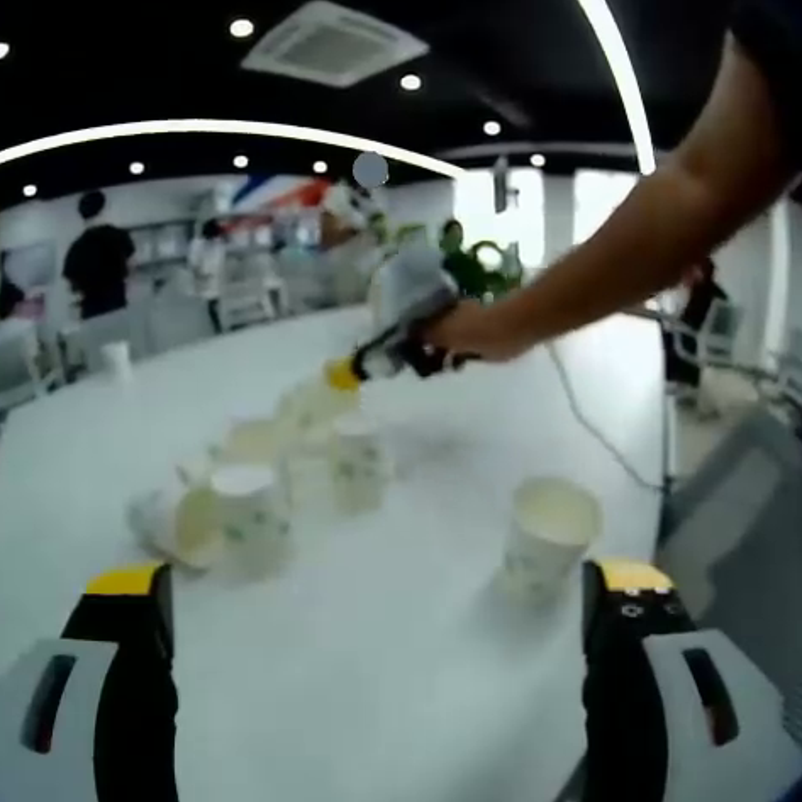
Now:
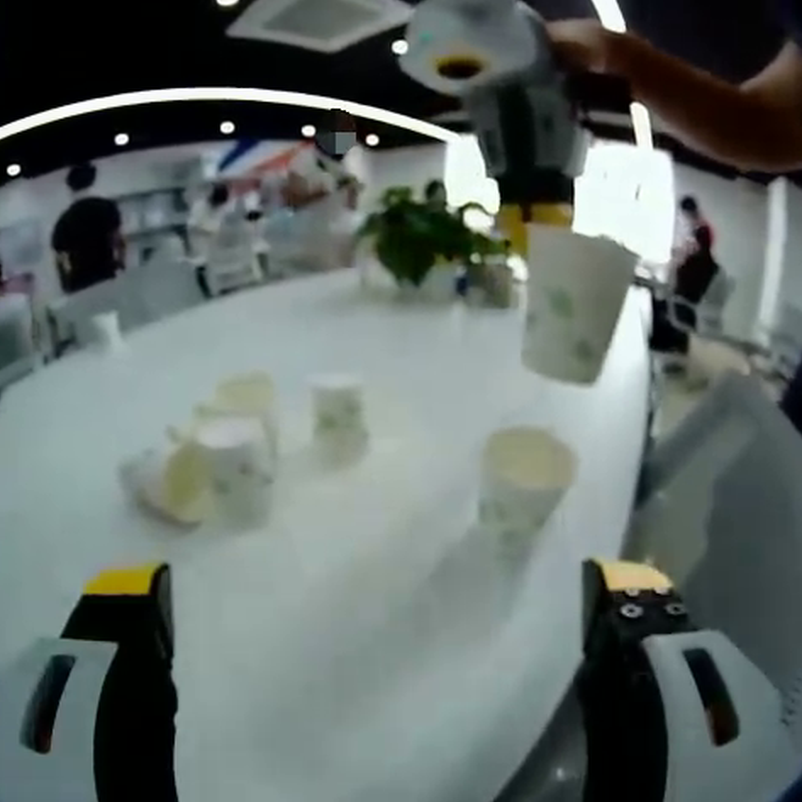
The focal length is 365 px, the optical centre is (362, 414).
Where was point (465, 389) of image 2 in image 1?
[484, 431]
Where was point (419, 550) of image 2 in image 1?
[443, 600]
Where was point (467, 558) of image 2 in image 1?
[492, 608]
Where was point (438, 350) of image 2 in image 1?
[454, 391]
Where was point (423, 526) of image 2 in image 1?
[446, 576]
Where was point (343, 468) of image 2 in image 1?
[361, 515]
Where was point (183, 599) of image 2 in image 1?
[193, 647]
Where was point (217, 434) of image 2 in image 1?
[230, 480]
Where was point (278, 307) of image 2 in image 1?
[291, 345]
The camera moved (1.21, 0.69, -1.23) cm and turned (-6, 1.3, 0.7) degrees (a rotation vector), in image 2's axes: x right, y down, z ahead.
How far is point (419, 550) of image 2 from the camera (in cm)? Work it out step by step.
Same point in image 1: (443, 600)
Lens distortion: too large to triangulate
Depth: about 28.1 cm
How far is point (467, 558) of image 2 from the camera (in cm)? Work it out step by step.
Same point in image 1: (492, 608)
Lens distortion: too large to triangulate
Depth: about 27.1 cm
